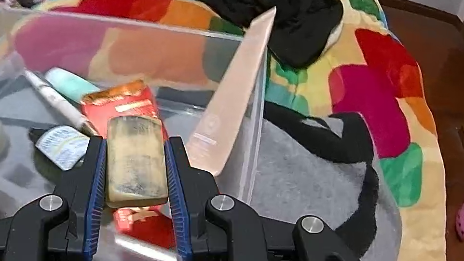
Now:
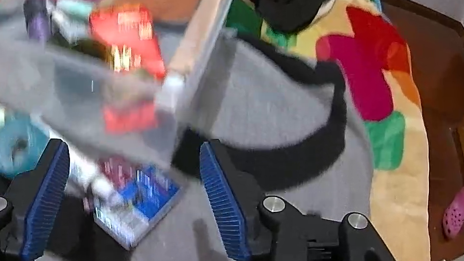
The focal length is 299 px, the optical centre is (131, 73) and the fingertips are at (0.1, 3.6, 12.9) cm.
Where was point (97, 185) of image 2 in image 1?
out of view
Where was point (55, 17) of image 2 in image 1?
[44, 94]
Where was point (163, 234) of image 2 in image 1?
out of view
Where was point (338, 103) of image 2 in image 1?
[369, 177]
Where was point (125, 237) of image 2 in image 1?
out of view
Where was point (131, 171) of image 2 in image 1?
out of view
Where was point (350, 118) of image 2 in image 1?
[381, 194]
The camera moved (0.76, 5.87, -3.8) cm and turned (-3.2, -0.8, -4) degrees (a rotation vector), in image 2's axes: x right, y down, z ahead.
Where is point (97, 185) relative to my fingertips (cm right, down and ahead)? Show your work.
In image 1: out of view, so can't triangulate
Estimated depth ≈ 16.0 cm
Right of the camera ≈ -1.9 cm
Down from the camera ≈ 6.4 cm
From the fingertips = (right, down, depth) − fingertips = (-1.9, 6.4, 16.0) − (0.1, 3.6, 12.9) = (-2.0, 2.8, 3.1) cm
Would the fingertips close on that exact spot? no
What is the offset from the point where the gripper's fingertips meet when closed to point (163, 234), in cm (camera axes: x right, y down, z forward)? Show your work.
In image 1: out of view, so can't triangulate
Estimated depth ≈ 14.9 cm
Right of the camera ≈ 1.8 cm
Down from the camera ≈ 9.0 cm
From the fingertips = (right, down, depth) − fingertips = (1.8, 9.0, 14.9) − (0.1, 3.6, 12.9) = (1.7, 5.4, 2.0) cm
Would the fingertips close on that exact spot? no
